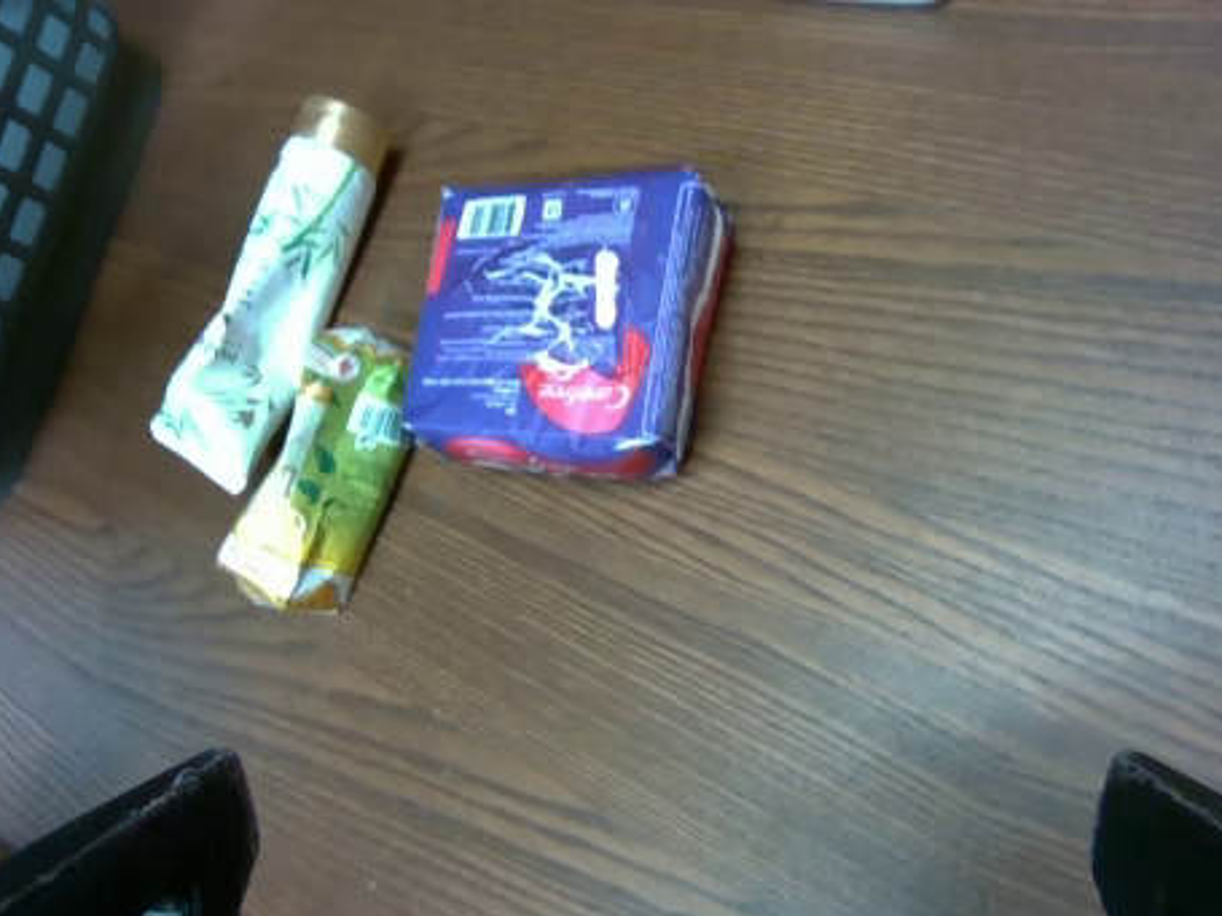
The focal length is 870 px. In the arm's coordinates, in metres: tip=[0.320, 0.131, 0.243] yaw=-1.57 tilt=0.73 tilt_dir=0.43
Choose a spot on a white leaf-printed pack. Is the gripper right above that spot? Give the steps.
White leaf-printed pack: pixel (221, 417)
Spot straight below the gripper: (908, 715)
Gap right in the picture: about -0.323 m
Gap up in the picture: about 0.138 m
Picture right, in the arm's axes = (cos(yaw), sin(yaw)) = (cos(-1.57), sin(-1.57)) = (0.001, -1.000)
Picture up, in the arm's axes = (-sin(yaw), cos(yaw)) = (1.000, 0.001)
Move = gap right * picture right + gap up * picture up = -0.323 * (0.001, -1.000) + 0.138 * (1.000, 0.001) = (0.138, 0.323) m
Goal = tip + move = (0.320, 0.131) + (0.138, 0.323) = (0.458, 0.454) m
Length of the move = sqrt(0.138^2 + 0.323^2) = 0.351 m
Lined up (within 0.02 m)? 0.351 >= 0.02, so no
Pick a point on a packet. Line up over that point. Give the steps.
Packet: pixel (296, 546)
Spot straight below the gripper: (908, 715)
Gap right in the picture: about -0.268 m
Gap up in the picture: about 0.071 m
Picture right, in the arm's axes = (cos(yaw), sin(yaw)) = (cos(-1.57), sin(-1.57)) = (0.001, -1.000)
Picture up, in the arm's axes = (-sin(yaw), cos(yaw)) = (1.000, 0.001)
Move = gap right * picture right + gap up * picture up = -0.268 * (0.001, -1.000) + 0.071 * (1.000, 0.001) = (0.071, 0.268) m
Goal = tip + move = (0.320, 0.131) + (0.071, 0.268) = (0.391, 0.399) m
Length of the move = sqrt(0.071^2 + 0.268^2) = 0.277 m
Lined up before moving (within 0.02 m)? 0.277 >= 0.02, so no
